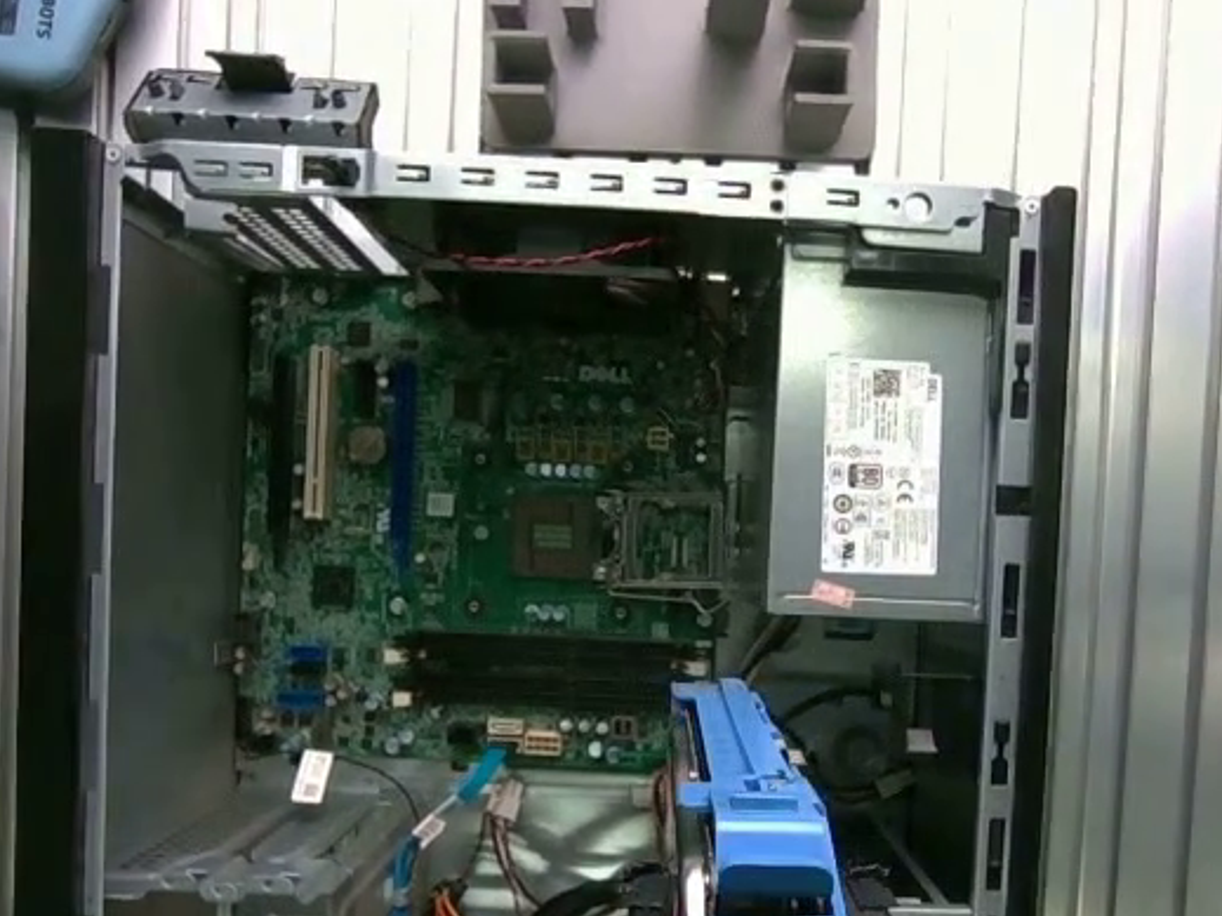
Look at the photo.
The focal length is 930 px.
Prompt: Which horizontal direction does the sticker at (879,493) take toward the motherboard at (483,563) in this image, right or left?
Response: left

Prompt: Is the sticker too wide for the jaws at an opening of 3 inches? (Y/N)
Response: N

